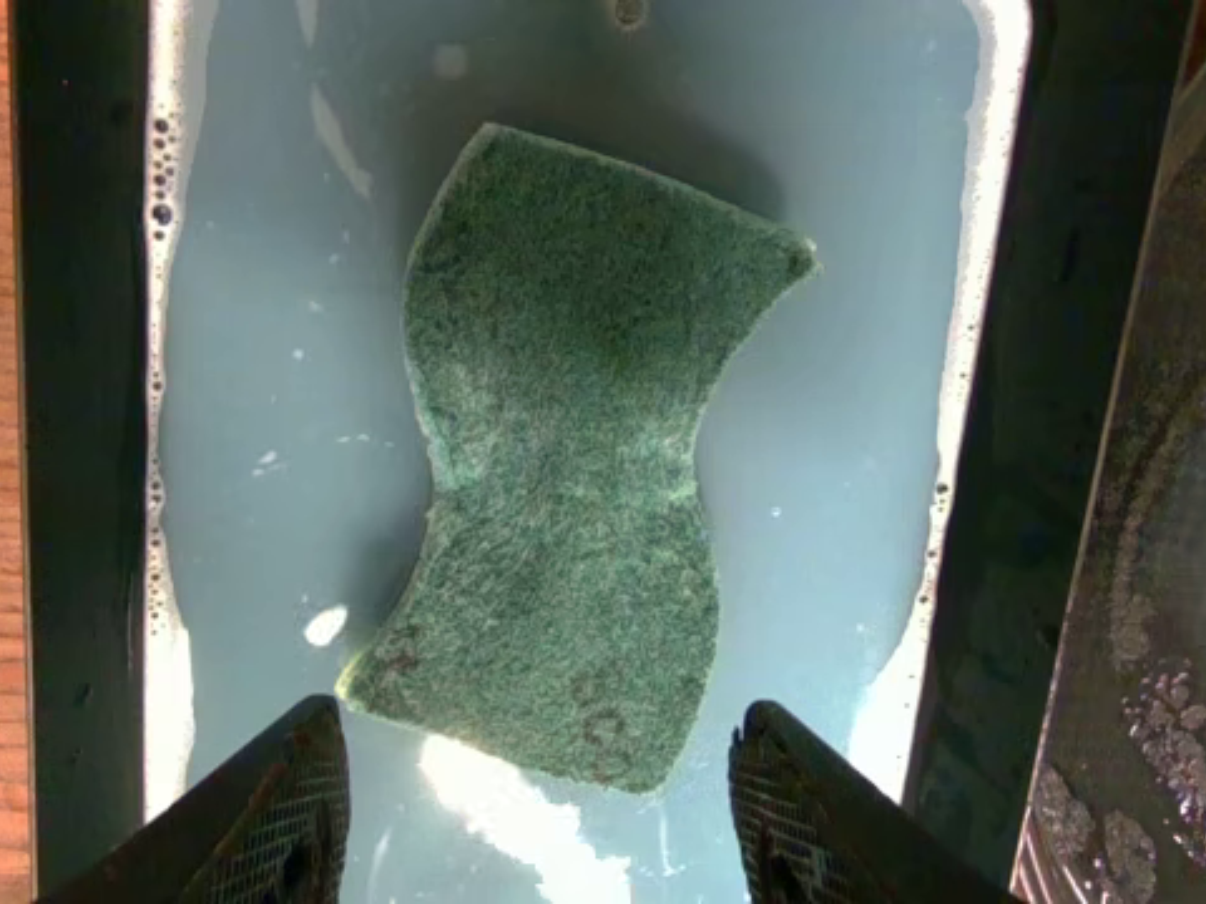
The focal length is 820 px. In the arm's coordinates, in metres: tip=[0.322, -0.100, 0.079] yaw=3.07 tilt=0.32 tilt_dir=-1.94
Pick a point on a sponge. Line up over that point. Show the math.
Sponge: pixel (571, 453)
Going straight down, the gripper lands at: (507, 582)
Error right in the picture ~ 0.012 m
Error up in the picture ~ 0.025 m
Picture right, in the arm's axes = (cos(yaw), sin(yaw)) = (cos(3.07), sin(3.07)) = (-0.997, 0.072)
Picture up, in the arm's axes = (-sin(yaw), cos(yaw)) = (-0.072, -0.997)
Move = error right * picture right + error up * picture up = 0.012 * (-0.997, 0.072) + 0.025 * (-0.072, -0.997) = (-0.014, -0.024) m
Target = tip + move = (0.322, -0.100) + (-0.014, -0.024) = (0.308, -0.124) m
Length of the move = sqrt((-0.014)**2 + (-0.024)**2) = 0.028 m
Lined up before moving (within 0.02 m)? 0.028 >= 0.02, so no
